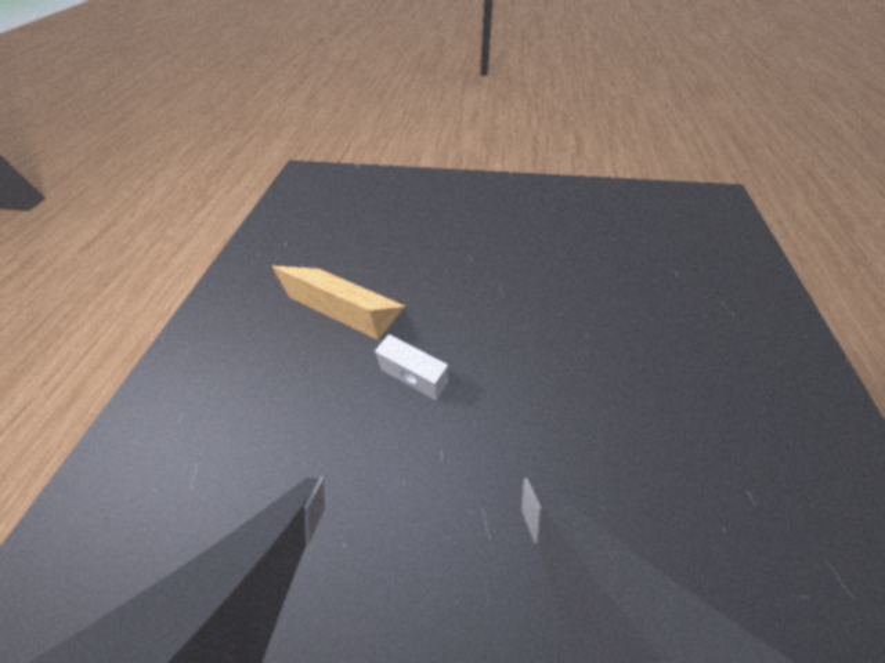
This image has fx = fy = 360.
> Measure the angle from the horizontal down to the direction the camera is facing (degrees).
54
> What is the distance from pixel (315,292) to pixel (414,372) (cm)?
14
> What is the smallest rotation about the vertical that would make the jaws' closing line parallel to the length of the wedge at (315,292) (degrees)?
30
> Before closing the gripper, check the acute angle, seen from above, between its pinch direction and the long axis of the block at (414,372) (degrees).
32
